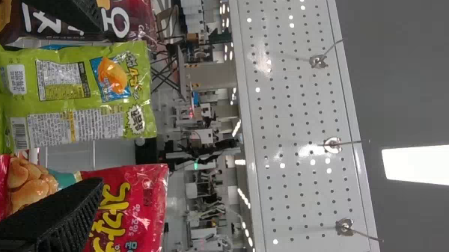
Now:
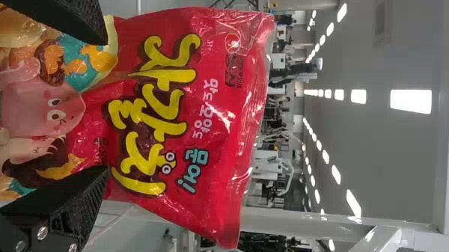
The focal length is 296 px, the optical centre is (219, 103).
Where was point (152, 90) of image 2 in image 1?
[107, 215]
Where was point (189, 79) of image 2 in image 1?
[125, 207]
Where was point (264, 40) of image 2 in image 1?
[162, 178]
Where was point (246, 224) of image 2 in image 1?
out of view
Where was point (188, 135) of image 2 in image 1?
[126, 235]
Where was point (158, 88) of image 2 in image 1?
[110, 213]
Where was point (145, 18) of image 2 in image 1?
[100, 173]
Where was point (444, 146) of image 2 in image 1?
[252, 220]
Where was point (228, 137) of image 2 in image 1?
[147, 232]
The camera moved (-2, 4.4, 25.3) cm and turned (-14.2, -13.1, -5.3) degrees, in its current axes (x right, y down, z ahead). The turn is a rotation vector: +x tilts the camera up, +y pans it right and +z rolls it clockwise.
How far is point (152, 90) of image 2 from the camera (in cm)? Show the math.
Same point in image 1: (107, 215)
Lens distortion: small
Corrected for the turn = (107, 215) rotated by (14.2, 13.1, 5.3) degrees = (178, 126)
Parallax in y = 126 - 90 = 36 px
Pixels from centre = 126 - 103 = 23 px
Depth = (focal length × move down - pixels from centre × move ahead) / parallax = (296 × 4.4 - 23 × 25.3) / 36 = (1302.4 - 581.9) / 36 = 720.5 / 36 = 20.0 cm
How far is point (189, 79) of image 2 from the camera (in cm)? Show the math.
Same point in image 1: (125, 207)
Lens distortion: small
Corrected for the turn = (125, 207) rotated by (14.2, 13.1, 5.3) degrees = (194, 122)
Parallax in y = 122 - 79 = 43 px
Pixels from centre = 122 - 103 = 19 px
Depth = (focal length × move down - pixels from centre × move ahead) / parallax = (296 × 4.4 - 19 × 25.3) / 43 = (1302.4 - 480.7) / 43 = 821.7 / 43 = 19.1 cm
